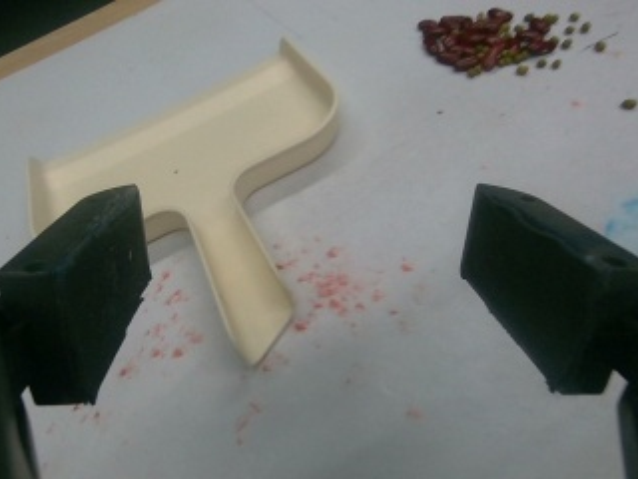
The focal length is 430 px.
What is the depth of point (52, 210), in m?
0.249
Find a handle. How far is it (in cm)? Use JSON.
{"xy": [252, 294], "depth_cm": 19.0}
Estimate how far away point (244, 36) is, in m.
0.315
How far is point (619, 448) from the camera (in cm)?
13.2
